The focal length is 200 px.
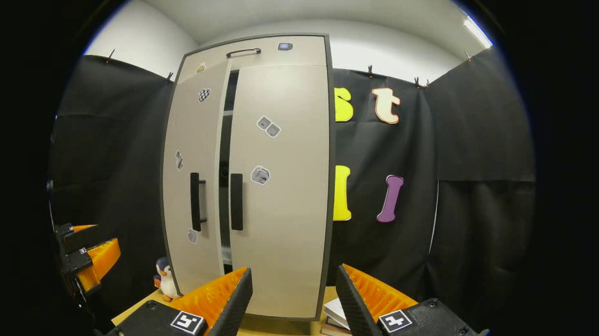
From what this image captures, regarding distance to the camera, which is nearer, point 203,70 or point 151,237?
point 203,70

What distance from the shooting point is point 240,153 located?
44.6 cm

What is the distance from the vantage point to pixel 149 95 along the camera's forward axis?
2.604ft

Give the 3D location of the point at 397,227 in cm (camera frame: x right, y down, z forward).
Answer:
(57.3, 36.1, 96.8)

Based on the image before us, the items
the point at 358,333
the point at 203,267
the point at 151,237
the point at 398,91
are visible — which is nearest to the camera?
the point at 358,333

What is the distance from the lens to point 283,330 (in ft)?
1.392

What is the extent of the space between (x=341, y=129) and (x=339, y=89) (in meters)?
0.306

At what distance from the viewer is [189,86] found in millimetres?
494

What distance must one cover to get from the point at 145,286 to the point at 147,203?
1.845 ft

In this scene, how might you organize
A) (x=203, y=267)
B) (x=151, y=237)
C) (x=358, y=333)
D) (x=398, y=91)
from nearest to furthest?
1. (x=358, y=333)
2. (x=203, y=267)
3. (x=151, y=237)
4. (x=398, y=91)

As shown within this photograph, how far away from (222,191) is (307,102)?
0.326 meters

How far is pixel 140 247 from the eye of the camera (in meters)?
0.688

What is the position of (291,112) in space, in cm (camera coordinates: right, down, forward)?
(-1.9, -15.8, 46.6)

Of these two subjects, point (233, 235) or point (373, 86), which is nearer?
point (233, 235)

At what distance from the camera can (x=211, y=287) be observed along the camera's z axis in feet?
0.307

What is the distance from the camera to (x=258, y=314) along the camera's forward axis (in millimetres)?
405

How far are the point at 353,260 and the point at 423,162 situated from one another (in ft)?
2.584

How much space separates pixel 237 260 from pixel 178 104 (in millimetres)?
562

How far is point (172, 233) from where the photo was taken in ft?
1.510

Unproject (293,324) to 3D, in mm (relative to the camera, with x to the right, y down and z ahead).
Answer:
(-11, 608, 462)

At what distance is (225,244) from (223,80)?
491mm

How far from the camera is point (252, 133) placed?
1.491 feet
